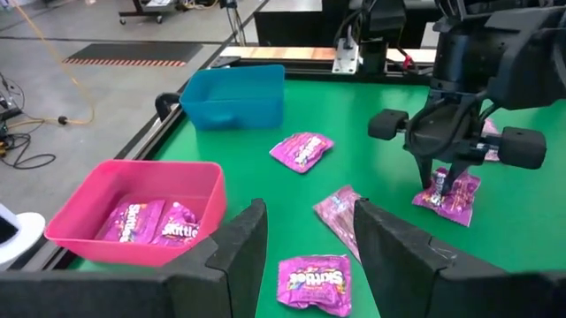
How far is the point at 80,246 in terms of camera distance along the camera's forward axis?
1.035ft

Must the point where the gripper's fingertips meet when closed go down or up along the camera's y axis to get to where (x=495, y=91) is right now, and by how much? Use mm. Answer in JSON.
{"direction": "up", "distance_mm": 78}

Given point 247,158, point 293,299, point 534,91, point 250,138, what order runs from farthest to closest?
point 250,138 > point 247,158 > point 293,299 > point 534,91

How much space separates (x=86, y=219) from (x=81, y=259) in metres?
0.051

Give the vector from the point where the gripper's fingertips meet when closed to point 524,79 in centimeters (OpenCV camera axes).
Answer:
(18.4, -8.5, 12.0)

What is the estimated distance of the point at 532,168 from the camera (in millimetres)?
292

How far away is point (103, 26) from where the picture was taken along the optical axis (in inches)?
146.83

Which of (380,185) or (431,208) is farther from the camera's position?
(380,185)

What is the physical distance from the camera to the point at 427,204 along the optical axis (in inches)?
14.79

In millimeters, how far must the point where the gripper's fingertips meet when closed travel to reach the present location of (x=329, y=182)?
319

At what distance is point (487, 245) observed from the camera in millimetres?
333

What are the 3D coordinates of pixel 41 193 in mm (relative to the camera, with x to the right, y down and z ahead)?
(-1437, 190, 1664)

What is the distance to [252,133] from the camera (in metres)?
0.525

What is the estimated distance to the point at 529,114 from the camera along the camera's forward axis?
1.626 feet

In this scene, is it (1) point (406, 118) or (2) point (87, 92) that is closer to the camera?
(1) point (406, 118)

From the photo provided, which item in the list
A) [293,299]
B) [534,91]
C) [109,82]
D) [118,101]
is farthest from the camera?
[109,82]

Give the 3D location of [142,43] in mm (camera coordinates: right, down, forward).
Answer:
(-1594, -1319, 3172)

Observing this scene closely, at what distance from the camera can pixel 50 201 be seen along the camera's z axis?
161.1cm

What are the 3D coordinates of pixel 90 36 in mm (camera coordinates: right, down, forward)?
(-2408, -1546, 3498)

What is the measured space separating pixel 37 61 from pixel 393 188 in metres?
4.068

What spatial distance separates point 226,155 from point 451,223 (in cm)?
34.7

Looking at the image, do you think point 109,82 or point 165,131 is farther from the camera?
point 109,82

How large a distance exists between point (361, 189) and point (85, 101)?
2732 millimetres

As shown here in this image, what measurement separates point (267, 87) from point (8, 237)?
159.9cm

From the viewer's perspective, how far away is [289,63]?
694mm

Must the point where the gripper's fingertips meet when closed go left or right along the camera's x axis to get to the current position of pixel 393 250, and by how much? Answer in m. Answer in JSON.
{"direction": "right", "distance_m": 0.018}

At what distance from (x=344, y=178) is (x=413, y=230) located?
35.3 centimetres
